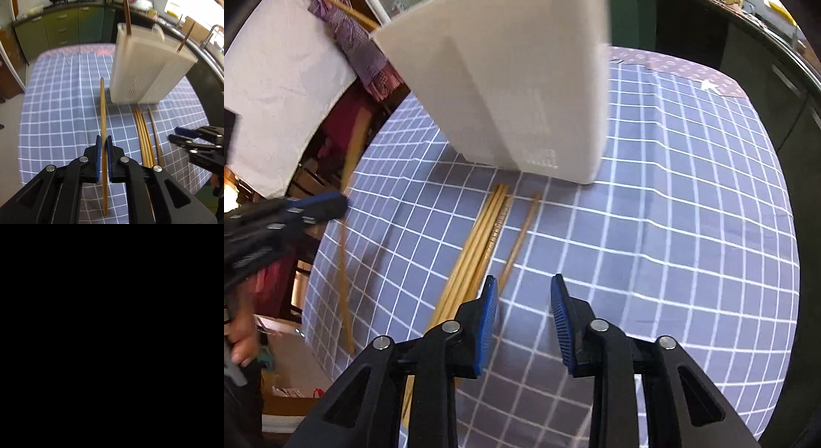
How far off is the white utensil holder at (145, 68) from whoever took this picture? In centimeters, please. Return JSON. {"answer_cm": 14.7}
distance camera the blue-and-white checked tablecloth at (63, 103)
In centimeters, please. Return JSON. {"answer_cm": 22.2}
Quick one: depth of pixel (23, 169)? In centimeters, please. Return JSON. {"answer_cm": 13.7}
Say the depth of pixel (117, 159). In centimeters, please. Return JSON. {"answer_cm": 8.2}
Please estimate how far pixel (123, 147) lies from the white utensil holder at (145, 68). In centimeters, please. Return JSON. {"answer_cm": 14.9}
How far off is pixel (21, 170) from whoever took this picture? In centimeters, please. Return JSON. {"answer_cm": 13.4}
